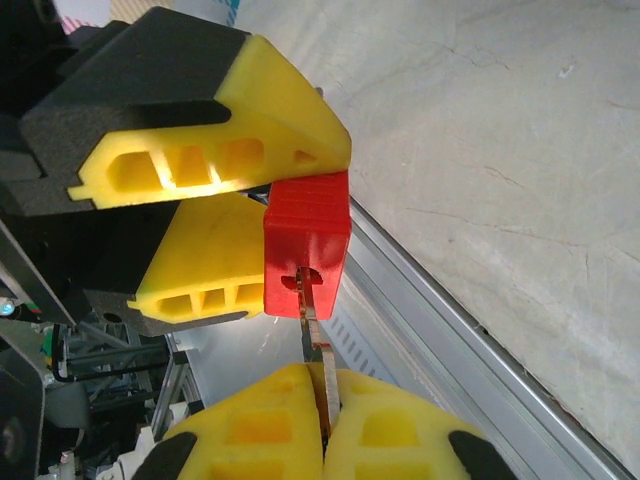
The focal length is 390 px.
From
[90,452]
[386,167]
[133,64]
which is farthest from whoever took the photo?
[90,452]

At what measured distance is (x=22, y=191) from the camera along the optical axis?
3.26 inches

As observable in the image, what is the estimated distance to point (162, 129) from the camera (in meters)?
0.08

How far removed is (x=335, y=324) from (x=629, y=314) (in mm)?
253

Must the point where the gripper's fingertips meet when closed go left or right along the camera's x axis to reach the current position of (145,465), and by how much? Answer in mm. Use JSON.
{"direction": "left", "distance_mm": 26}

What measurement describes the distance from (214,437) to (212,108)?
0.201ft

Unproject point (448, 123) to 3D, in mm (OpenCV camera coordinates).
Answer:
(102, -90, 300)

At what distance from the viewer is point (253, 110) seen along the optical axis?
83 millimetres

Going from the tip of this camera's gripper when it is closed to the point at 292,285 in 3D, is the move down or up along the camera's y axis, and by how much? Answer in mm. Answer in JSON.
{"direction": "up", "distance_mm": 23}

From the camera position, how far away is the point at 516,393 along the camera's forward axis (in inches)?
10.18

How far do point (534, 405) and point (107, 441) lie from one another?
361.0cm

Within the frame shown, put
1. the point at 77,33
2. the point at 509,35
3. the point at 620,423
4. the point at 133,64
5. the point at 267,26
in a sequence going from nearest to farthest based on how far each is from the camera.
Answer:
the point at 133,64 < the point at 77,33 < the point at 620,423 < the point at 509,35 < the point at 267,26

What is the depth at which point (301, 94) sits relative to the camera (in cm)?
9.8

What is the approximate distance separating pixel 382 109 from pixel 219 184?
0.965 ft

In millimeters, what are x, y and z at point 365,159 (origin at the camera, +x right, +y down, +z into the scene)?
(48, -78, 374)

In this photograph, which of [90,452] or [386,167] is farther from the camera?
[90,452]

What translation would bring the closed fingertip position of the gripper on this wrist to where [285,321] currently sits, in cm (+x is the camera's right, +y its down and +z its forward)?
(-3.8, 6.4, 39.3)

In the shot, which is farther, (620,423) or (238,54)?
(620,423)

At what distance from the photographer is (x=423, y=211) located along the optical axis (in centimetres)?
31.9

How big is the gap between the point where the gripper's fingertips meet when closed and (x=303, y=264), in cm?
3.0

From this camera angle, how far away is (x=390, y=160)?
34.7cm

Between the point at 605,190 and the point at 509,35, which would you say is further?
the point at 509,35

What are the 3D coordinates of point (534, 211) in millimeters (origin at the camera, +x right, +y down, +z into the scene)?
(140, -19, 249)

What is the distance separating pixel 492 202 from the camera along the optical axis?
0.891 feet

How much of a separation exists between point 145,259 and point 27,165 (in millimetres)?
52

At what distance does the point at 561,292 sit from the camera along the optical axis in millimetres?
237
